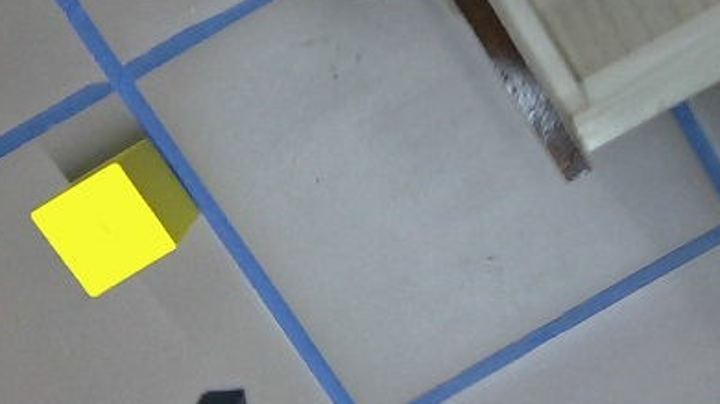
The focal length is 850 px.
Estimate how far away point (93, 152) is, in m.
0.43
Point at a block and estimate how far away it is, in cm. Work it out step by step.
Pixel: (122, 214)
Edges: (62, 259), (175, 180)
Size in pixels = √((175 - 62)² + (259 - 180)²) = 138 px
Physical size ≈ 6.3 cm
Distance = focal length × physical size / size in pixels = 850 × 6.3 / 138 = 38.8 cm
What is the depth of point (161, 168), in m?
0.43
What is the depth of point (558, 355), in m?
0.47
